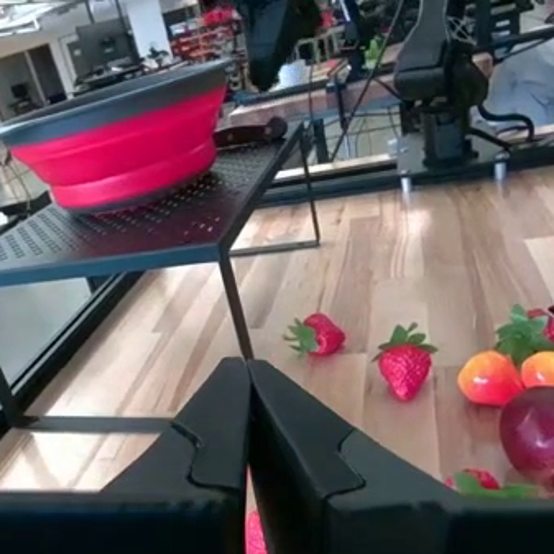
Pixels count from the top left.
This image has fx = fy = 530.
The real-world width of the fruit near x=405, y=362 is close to 3.3 centimeters.
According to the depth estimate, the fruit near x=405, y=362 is 35.1 centimeters from the camera.
